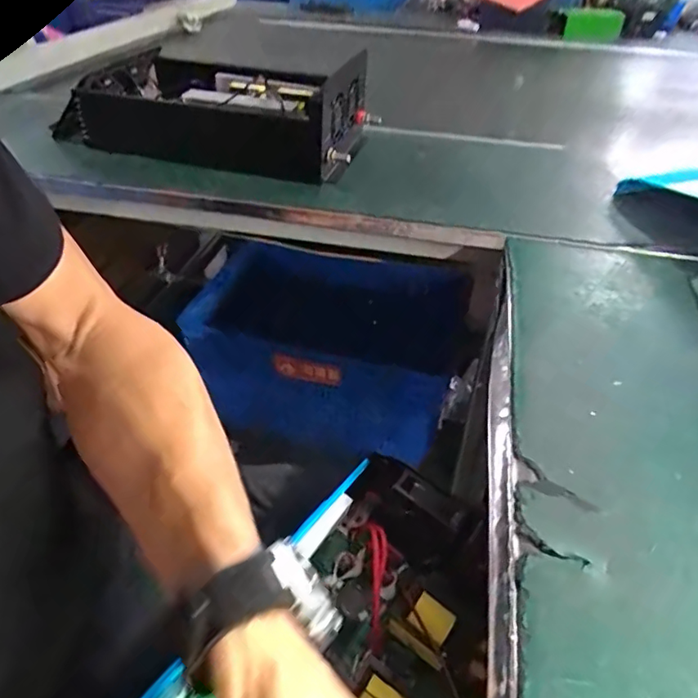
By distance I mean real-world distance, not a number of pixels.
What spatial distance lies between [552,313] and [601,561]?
24.8cm

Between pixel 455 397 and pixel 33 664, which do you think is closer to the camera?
pixel 33 664

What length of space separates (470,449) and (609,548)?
0.395m

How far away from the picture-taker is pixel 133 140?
27.42 inches

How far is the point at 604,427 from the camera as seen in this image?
35.6 centimetres

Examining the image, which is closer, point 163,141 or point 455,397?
point 163,141

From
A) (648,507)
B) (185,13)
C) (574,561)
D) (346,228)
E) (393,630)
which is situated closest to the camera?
(574,561)

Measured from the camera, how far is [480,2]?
5.025 feet

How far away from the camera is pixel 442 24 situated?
5.647 ft

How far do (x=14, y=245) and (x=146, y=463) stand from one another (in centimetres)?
13.5

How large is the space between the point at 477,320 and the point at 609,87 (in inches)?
23.49

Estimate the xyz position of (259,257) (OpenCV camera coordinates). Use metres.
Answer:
(-0.216, -0.220, 1.336)

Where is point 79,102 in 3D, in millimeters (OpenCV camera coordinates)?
(-330, -302, 677)

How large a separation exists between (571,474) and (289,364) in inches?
34.98

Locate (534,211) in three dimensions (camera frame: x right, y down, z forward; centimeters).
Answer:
(27.3, -20.2, 81.0)

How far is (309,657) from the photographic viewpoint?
22.5 centimetres

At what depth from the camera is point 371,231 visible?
611 millimetres

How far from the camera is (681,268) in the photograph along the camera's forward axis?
523 mm

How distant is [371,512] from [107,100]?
1.941ft

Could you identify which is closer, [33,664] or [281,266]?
[33,664]

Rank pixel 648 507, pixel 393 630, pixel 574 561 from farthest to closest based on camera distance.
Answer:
pixel 393 630
pixel 648 507
pixel 574 561

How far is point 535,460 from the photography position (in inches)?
13.12

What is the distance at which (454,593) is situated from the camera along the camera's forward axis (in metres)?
0.413
